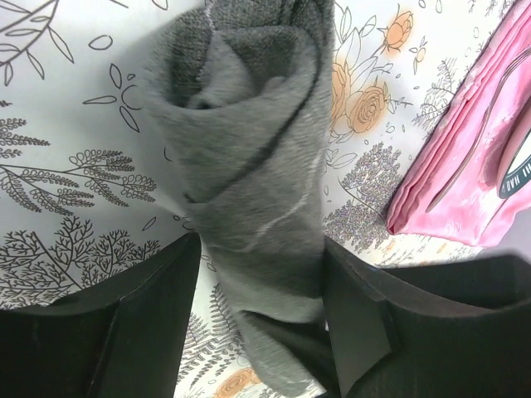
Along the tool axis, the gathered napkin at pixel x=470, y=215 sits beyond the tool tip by 17.1 cm.
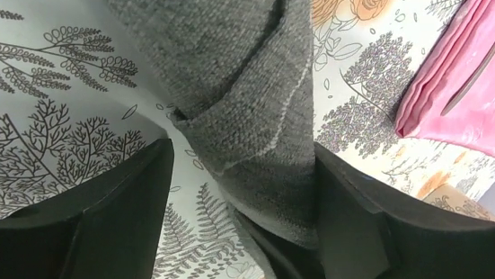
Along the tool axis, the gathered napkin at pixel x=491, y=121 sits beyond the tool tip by 15.6 cm.
